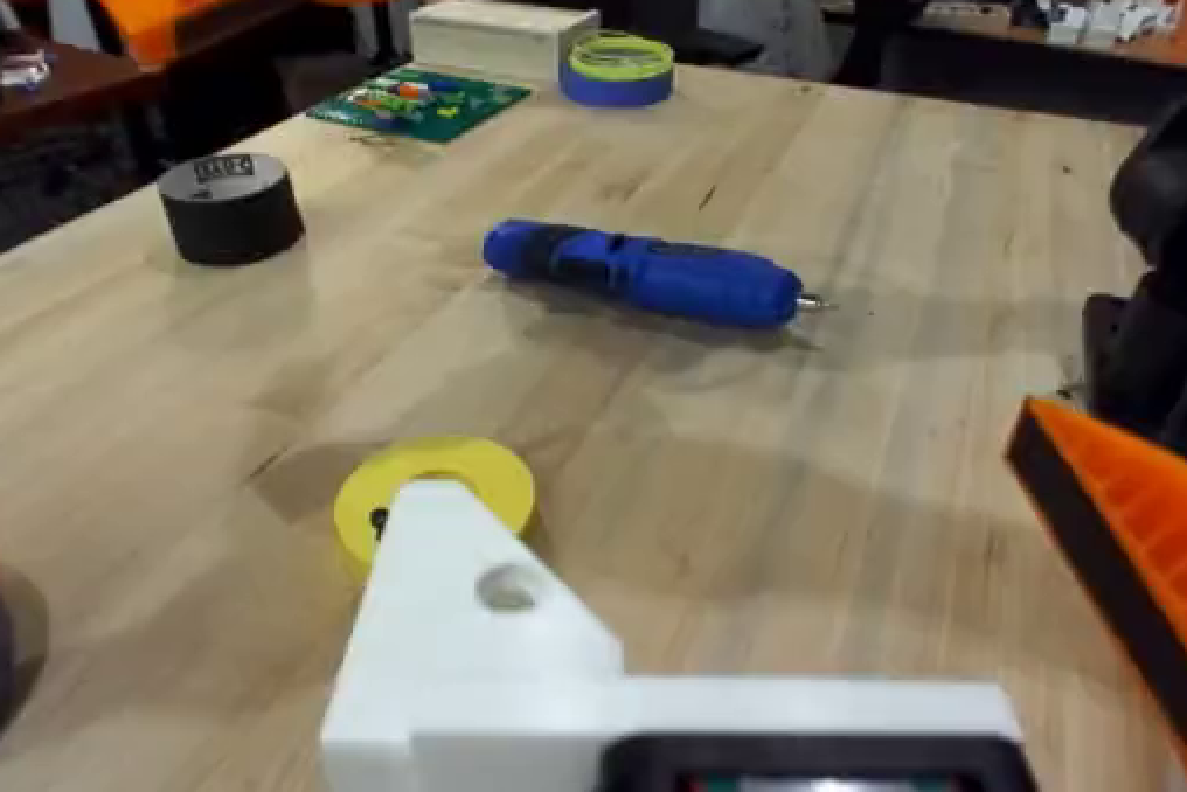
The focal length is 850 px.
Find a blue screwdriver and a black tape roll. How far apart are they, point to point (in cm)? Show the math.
Blue screwdriver: pixel (648, 274), depth ≈ 52.2 cm
Black tape roll: pixel (234, 204), depth ≈ 57.2 cm
Gap in the image plane ≈ 28.1 cm
Depth gap = 57.2 - 52.2 = 5.0 cm
Total distance = sqrt(gap in the image plane^2 + depth gap^2) = sqrt(28.1^2 + 5.0^2) = 28.5 cm
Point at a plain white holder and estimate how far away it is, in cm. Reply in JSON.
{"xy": [473, 631], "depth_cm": 12.3}
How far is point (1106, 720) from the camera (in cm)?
31.8
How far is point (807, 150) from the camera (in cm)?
78.1
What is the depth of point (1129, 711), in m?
0.321
